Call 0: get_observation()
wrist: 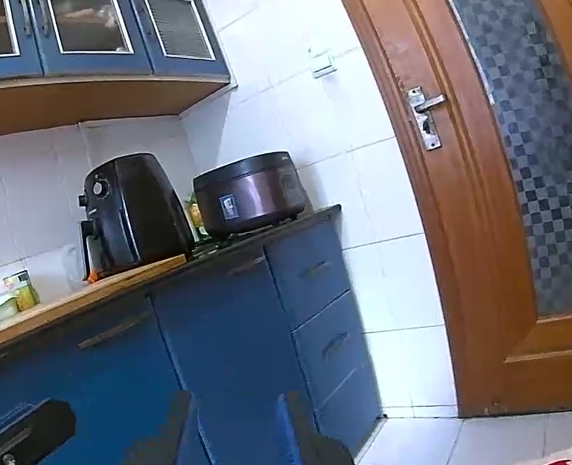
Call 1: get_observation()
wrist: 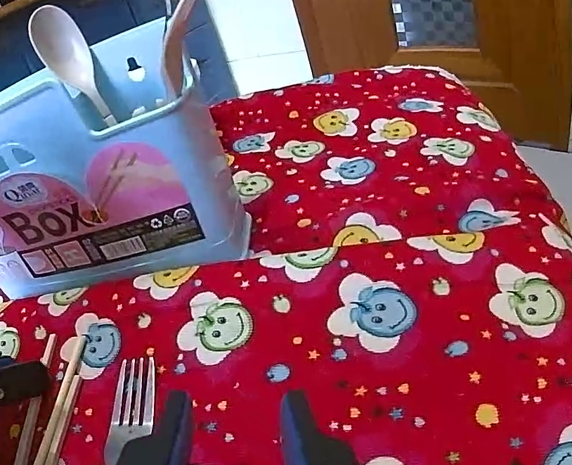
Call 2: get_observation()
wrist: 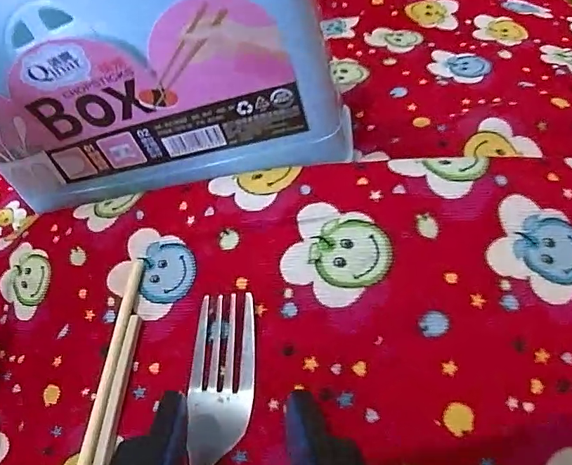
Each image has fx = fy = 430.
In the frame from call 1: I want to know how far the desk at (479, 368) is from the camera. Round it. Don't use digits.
Fifteen centimetres.

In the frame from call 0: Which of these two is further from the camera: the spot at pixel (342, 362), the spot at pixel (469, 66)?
The spot at pixel (342, 362).

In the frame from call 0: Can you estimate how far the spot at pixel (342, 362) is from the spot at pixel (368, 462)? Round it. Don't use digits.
Thirty-five centimetres.

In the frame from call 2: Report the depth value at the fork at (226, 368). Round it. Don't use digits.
Fourteen centimetres.

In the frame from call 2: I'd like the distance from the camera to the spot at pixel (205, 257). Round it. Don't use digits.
Seventeen centimetres.

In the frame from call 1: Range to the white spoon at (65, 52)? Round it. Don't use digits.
Twenty-one centimetres.

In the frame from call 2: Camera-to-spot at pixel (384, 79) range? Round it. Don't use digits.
Twenty-three centimetres.

